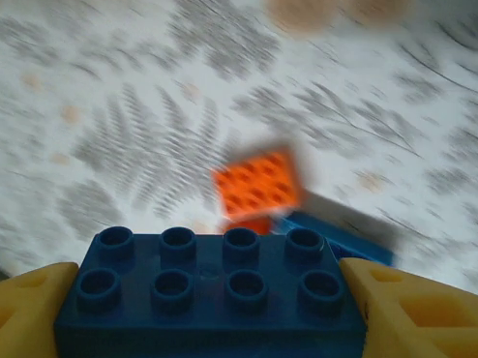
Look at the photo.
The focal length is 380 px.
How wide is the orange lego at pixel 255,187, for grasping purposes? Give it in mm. 33 millimeters
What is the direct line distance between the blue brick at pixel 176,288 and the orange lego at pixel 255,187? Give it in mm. 149 millimeters
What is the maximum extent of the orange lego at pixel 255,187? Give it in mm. 47 millimeters
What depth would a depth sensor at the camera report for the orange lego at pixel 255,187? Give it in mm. 224 millimeters
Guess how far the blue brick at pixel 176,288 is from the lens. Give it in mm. 81 millimeters
